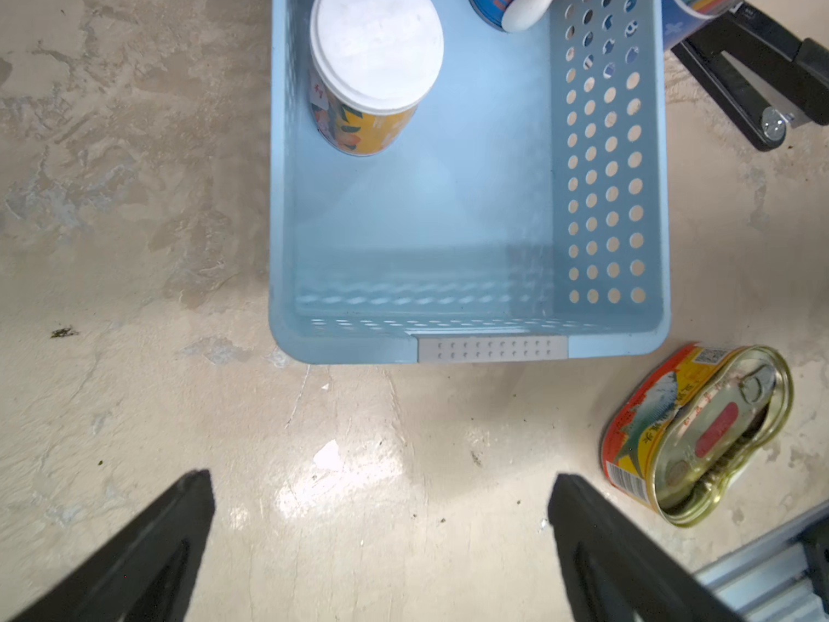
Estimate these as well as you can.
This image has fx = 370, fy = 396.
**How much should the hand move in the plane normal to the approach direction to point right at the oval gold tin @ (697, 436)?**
Right by 214 mm, then down by 116 mm

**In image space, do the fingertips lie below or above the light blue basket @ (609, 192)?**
Below

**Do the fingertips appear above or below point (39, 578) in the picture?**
Above

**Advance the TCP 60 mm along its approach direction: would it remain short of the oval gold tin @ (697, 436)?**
Yes

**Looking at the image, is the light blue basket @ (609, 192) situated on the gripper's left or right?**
Right

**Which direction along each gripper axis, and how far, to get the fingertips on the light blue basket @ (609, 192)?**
Right by 143 mm, then up by 30 mm, then forward by 177 mm

